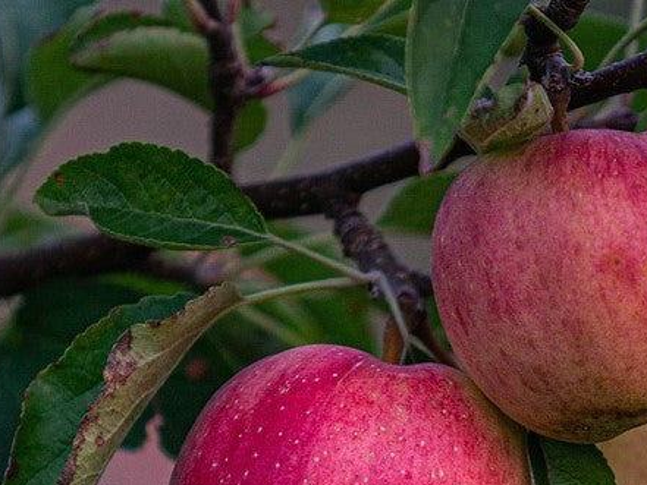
So how far is the leaf stem at 301,289 from the green leaf at 90,419 in m? 0.059 m
